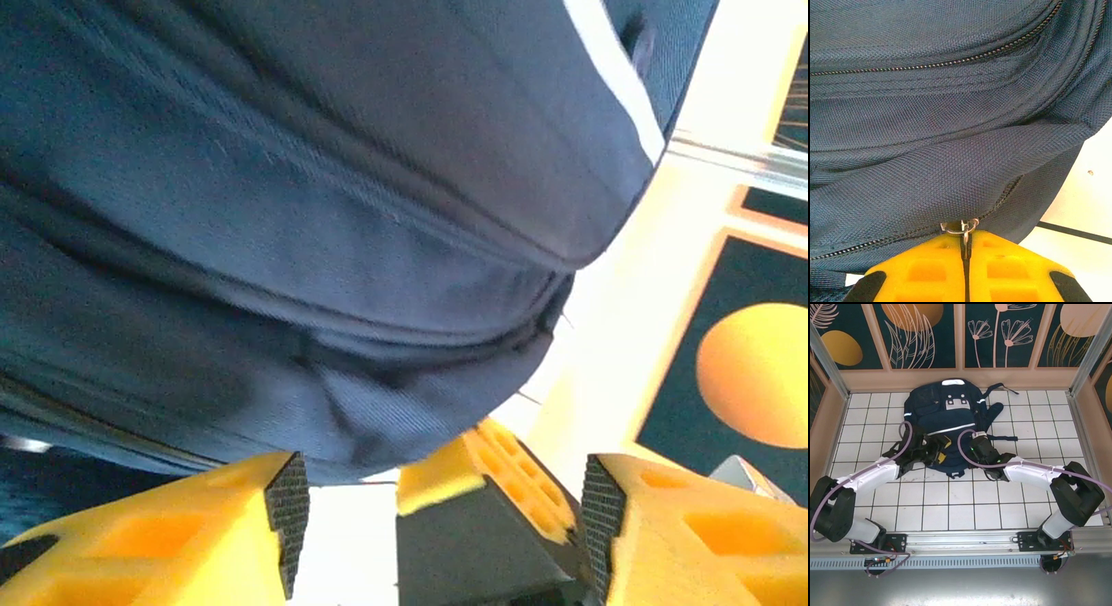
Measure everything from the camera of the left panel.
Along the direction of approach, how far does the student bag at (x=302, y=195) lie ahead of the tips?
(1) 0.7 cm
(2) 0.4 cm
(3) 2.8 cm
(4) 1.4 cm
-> (3)
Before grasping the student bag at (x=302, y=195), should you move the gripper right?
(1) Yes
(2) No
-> (2)
